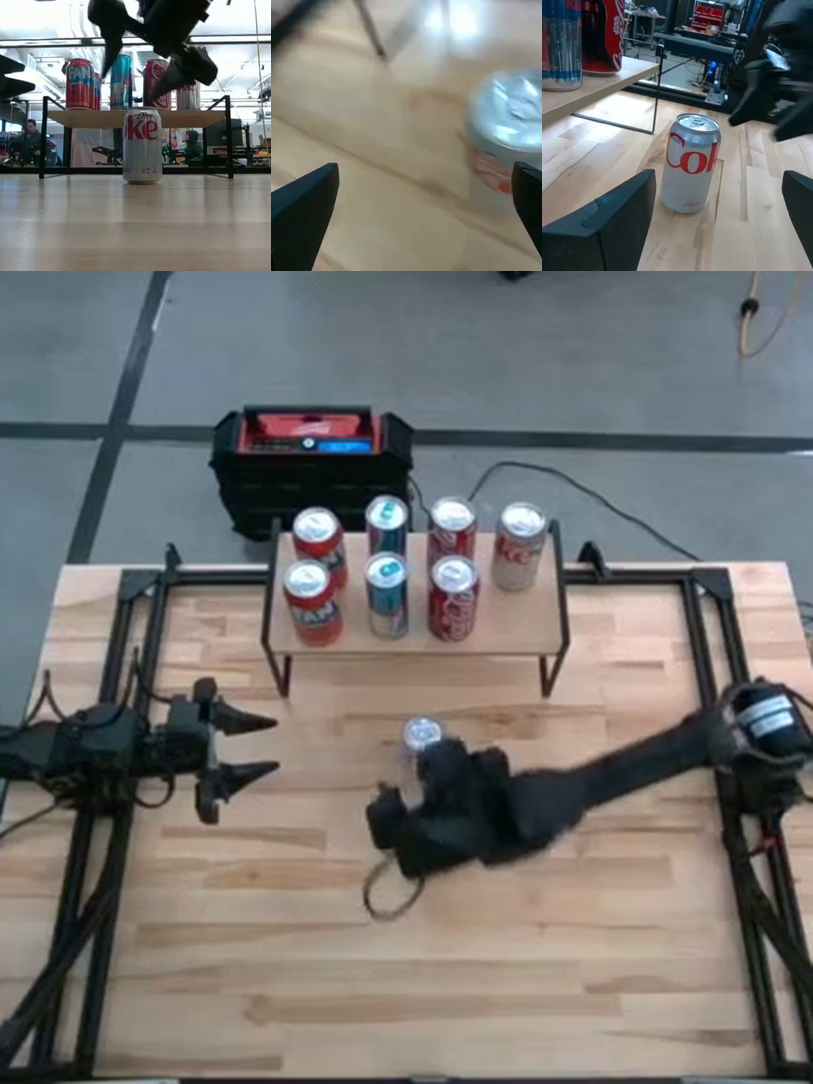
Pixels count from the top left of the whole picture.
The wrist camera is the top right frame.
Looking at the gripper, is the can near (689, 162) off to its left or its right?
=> left
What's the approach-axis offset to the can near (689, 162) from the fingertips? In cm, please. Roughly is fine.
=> about 16 cm
